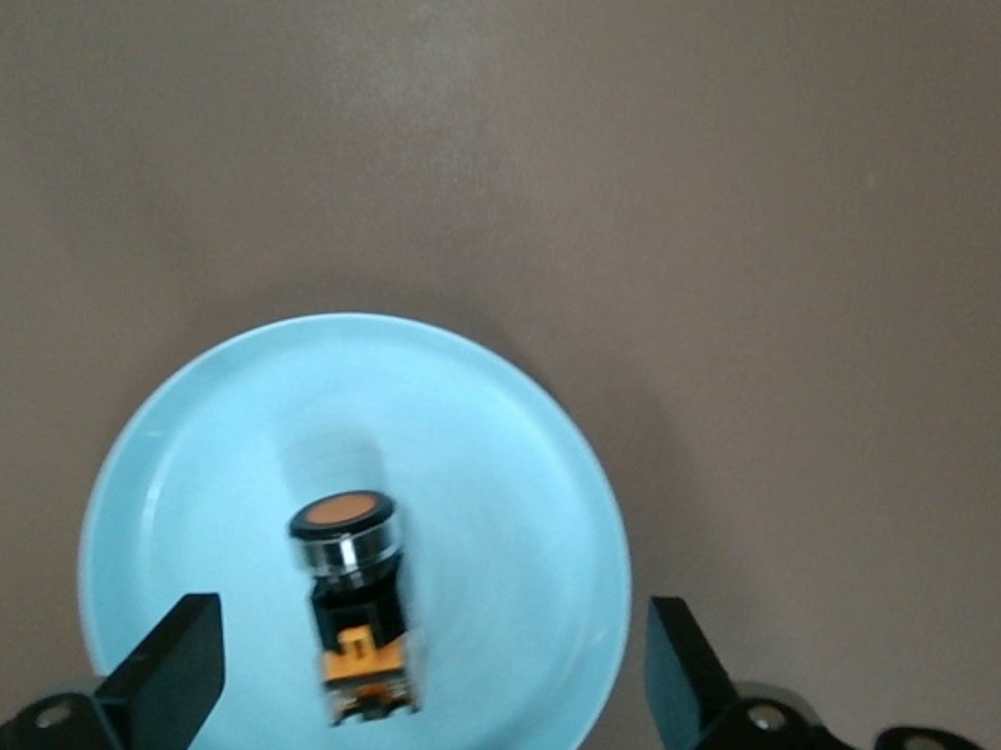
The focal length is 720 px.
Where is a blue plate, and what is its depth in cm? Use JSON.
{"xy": [301, 411], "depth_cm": 25.4}
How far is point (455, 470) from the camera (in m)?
0.25
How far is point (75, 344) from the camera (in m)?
0.26
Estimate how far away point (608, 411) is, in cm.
25.7
